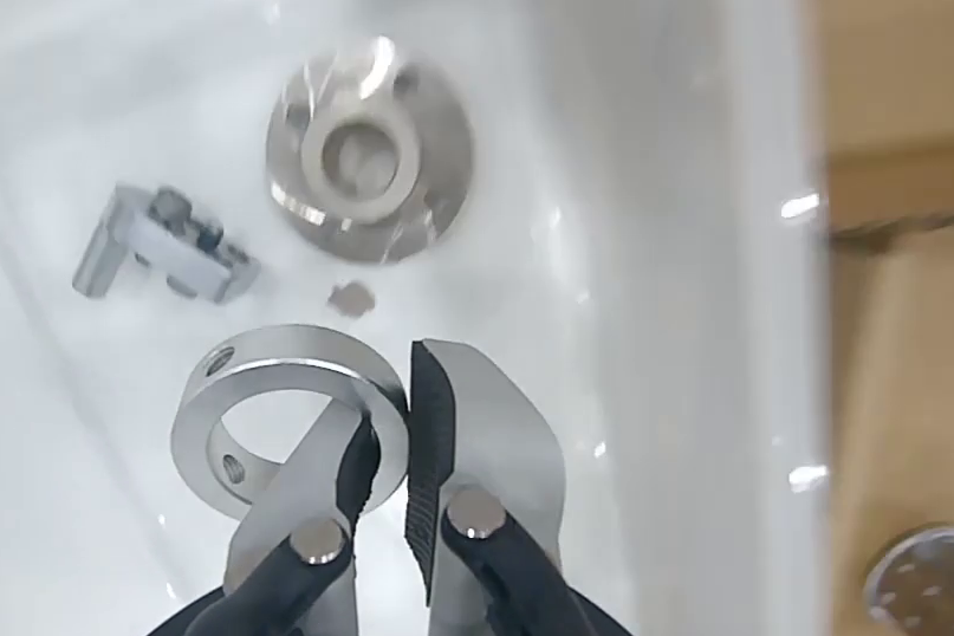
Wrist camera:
Is the silver flange seen at (370, 138)'s width under 10 cm?
Answer:
Yep.
